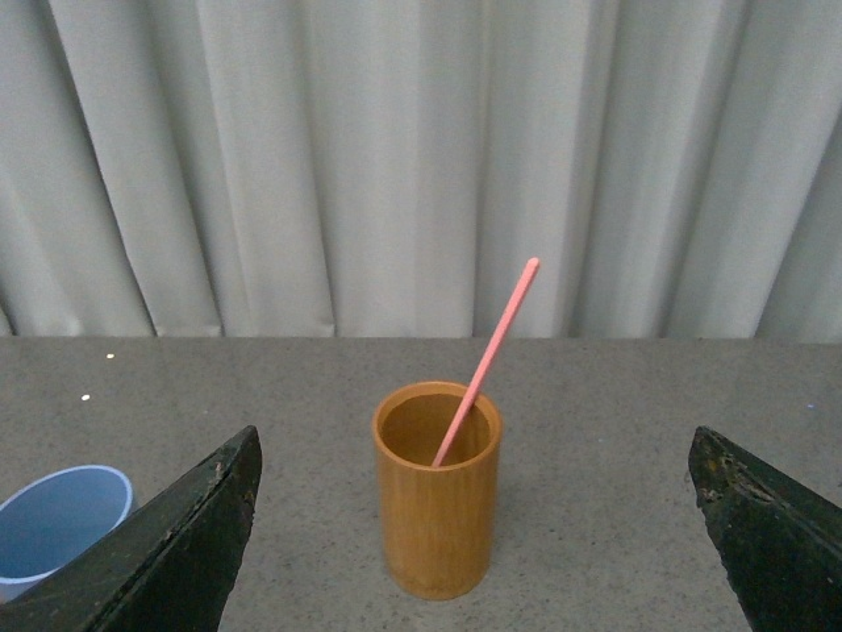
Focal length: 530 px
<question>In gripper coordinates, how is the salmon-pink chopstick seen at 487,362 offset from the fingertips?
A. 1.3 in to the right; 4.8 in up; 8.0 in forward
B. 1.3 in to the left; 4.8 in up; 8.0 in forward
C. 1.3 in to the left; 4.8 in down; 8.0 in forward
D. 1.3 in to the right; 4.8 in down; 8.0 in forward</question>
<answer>D</answer>
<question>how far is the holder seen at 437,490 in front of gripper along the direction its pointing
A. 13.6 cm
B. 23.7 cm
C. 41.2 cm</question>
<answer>A</answer>
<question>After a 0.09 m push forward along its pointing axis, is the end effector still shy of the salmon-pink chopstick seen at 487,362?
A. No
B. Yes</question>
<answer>B</answer>
